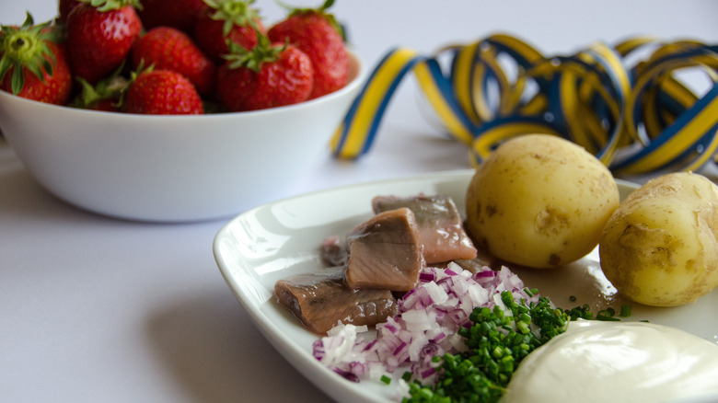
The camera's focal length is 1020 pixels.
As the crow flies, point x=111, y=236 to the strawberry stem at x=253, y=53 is 3.5 in.
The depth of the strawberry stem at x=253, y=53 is 15.3 in.
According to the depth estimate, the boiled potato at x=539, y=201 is 13.9 in from the camera.
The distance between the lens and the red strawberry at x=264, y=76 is 15.2 in.
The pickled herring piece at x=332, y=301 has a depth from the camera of 12.7 in.
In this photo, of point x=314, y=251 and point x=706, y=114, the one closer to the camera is point x=314, y=251.
